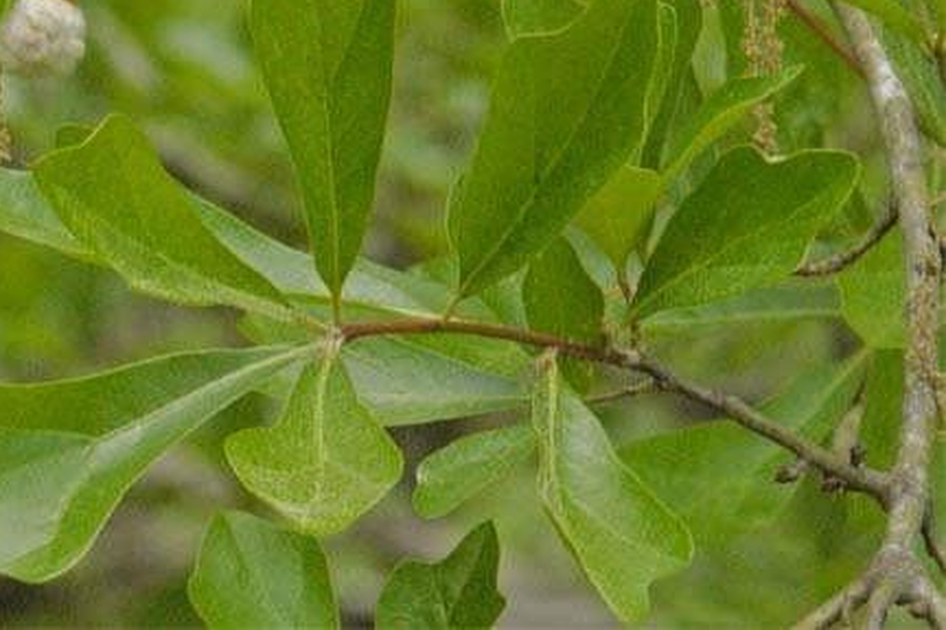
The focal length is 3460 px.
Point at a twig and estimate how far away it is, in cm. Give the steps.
Location: (660, 379)
Edges: (344, 327), (887, 480)
Size in pixels = √((887 - 344)² + (480 - 327)²) = 564 px
Real size ≈ 8.7 cm
Depth = focal length · real size / size in pixels = 3460 · 8.7 / 564 = 53.4 cm
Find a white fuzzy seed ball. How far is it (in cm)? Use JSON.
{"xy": [40, 36], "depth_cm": 59.1}
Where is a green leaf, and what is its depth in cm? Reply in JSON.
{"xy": [42, 462], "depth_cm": 48.4}
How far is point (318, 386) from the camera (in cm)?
49.1
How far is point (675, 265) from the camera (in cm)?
52.0
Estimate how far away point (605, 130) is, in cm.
48.7
